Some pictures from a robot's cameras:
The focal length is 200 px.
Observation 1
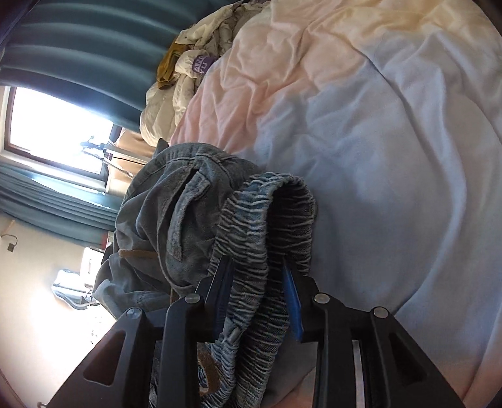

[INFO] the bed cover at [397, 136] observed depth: 9.9 centimeters
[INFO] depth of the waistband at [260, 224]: 10.8 centimeters
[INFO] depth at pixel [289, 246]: 12.4 centimeters
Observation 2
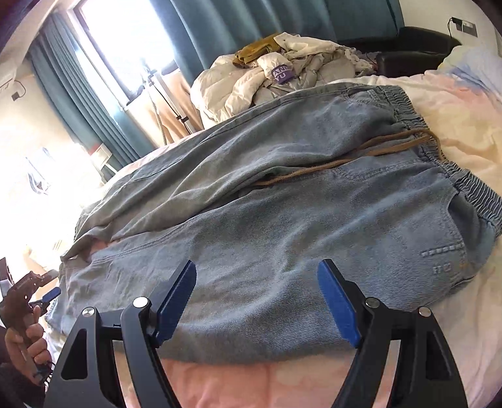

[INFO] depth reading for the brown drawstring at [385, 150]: 23.3 centimeters
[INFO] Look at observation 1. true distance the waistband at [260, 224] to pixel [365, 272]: 6.6 centimeters
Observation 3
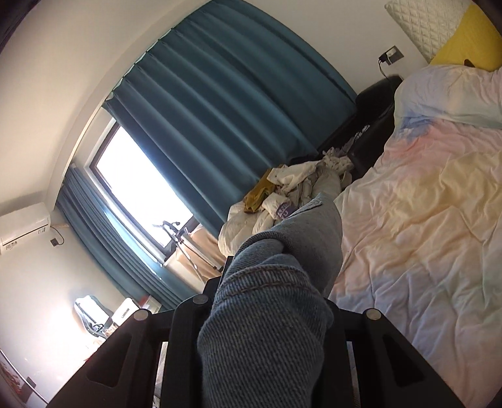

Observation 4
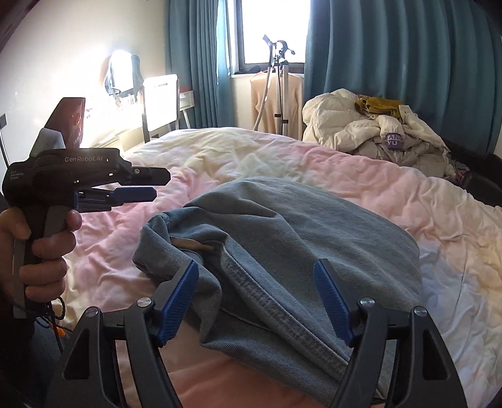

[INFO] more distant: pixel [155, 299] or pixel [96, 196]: pixel [96, 196]
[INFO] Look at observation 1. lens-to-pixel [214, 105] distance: 28.6 centimeters
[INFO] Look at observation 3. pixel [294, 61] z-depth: 134.9 centimeters
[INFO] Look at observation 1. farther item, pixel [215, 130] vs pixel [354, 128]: pixel [215, 130]
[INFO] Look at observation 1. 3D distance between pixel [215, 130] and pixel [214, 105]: 5.4 centimeters
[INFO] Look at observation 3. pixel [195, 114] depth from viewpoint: 144.6 centimeters
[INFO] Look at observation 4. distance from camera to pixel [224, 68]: 138.7 centimeters
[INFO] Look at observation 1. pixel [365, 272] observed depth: 9.4 centimeters
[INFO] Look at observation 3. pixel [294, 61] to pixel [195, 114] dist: 94.3 centimeters
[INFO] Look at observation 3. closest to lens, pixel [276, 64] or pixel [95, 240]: pixel [276, 64]
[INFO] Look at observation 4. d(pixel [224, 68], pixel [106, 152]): 167.6 centimeters
